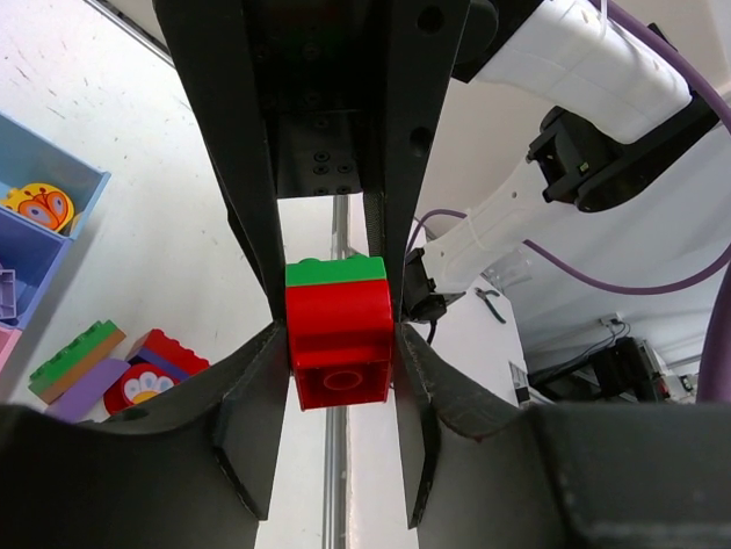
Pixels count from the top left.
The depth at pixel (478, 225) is 500 millimetres.
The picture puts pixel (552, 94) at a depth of 295 millimetres.
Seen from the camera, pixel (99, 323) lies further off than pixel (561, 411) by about 316 millimetres.
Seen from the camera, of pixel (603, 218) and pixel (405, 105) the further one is pixel (603, 218).
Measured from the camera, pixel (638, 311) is 2575 millimetres away.
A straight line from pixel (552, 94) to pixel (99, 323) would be 368 millimetres long.
